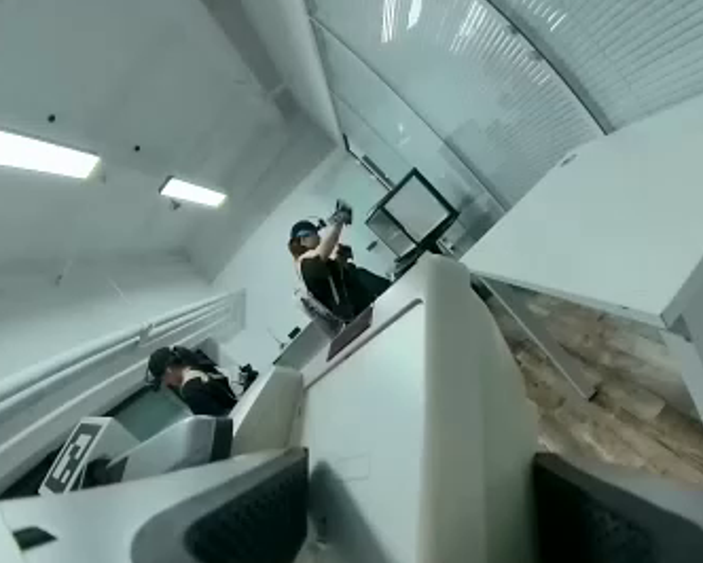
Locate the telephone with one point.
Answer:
(422, 487)

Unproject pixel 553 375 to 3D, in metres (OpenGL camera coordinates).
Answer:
(0.930, -0.446, -1.264)

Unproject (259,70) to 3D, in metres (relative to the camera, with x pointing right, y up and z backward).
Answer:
(-1.201, 2.547, -3.553)

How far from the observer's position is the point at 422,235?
93.59 inches

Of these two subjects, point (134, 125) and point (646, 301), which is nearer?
point (646, 301)

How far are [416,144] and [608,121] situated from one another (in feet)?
5.57

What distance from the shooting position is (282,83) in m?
4.08

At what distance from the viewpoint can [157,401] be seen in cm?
329.8

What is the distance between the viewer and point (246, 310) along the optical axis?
525.8 cm

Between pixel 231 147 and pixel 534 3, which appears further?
pixel 231 147

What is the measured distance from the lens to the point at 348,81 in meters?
2.37

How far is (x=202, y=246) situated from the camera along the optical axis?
5.27m

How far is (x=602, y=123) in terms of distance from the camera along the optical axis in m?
0.74

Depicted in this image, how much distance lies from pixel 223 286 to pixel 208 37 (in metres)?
3.65

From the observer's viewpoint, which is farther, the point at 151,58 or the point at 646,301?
the point at 151,58

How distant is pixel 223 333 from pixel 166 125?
2963 millimetres

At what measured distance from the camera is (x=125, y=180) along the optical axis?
127.12 inches

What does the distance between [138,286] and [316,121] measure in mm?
3397
